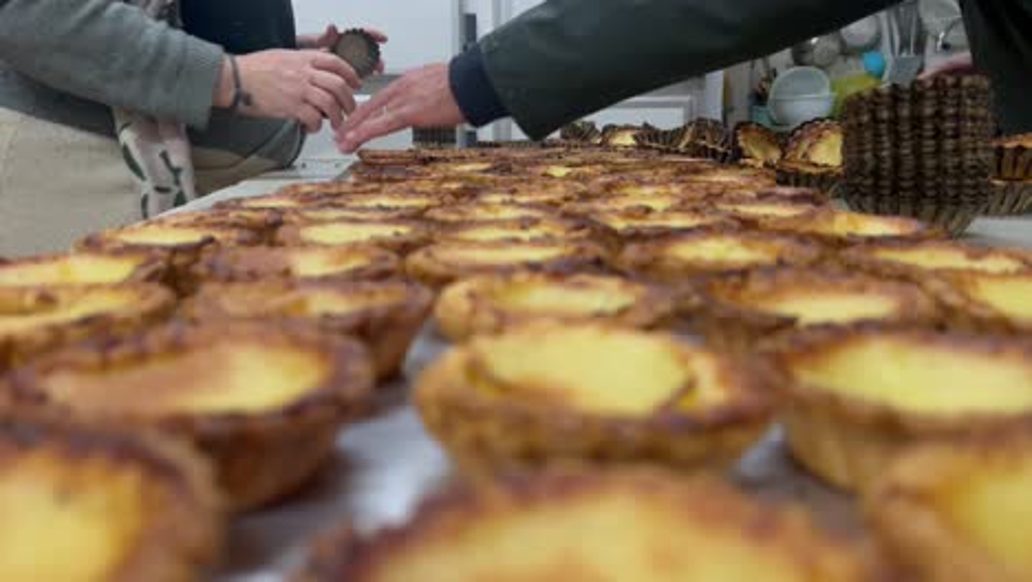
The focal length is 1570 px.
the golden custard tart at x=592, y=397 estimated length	0.080 meters
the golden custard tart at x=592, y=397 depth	0.358 meters
